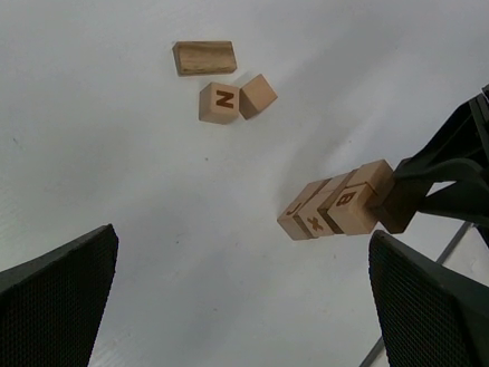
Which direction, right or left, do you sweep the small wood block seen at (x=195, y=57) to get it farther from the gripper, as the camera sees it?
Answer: Left.
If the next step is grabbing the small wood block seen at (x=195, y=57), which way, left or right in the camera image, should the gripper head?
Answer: Left.
